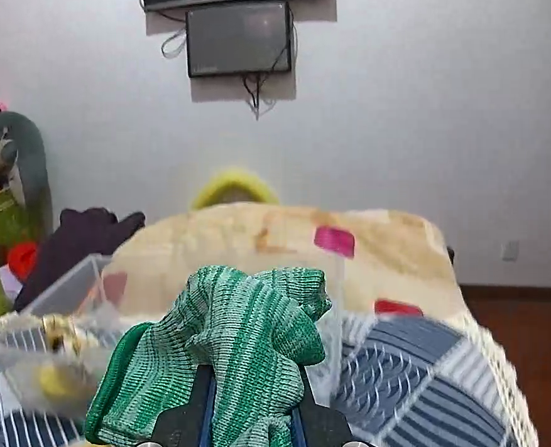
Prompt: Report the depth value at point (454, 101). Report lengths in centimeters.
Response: I'd say 141.2 centimeters.

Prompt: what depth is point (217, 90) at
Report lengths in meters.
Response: Close to 1.486 meters.

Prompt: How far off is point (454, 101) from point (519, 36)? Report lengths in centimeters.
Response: They're about 46.8 centimeters apart.

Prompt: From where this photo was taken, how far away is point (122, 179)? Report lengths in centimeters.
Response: Estimated at 162.9 centimeters.

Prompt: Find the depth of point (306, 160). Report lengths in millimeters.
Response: Roughly 1551 millimeters from the viewpoint.

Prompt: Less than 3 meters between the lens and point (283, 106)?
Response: Yes.

